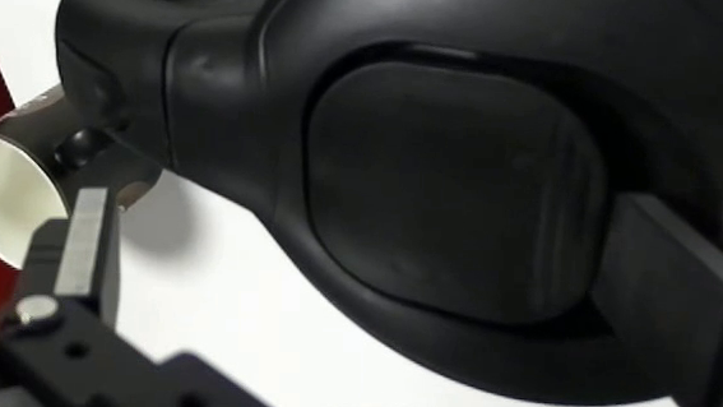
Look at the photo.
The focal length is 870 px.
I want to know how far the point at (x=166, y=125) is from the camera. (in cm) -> Roughly 20.4 centimeters from the viewpoint.
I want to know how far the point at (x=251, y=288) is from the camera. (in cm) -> Roughly 53.9 centimeters from the viewpoint.
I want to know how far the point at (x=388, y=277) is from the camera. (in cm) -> Roughly 18.9 centimeters from the viewpoint.
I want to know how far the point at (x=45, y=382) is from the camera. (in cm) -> Roughly 9.8 centimeters from the viewpoint.
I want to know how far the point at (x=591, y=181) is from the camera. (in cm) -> Roughly 16.2 centimeters from the viewpoint.
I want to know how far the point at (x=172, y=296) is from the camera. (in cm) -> Roughly 57.5 centimeters from the viewpoint.
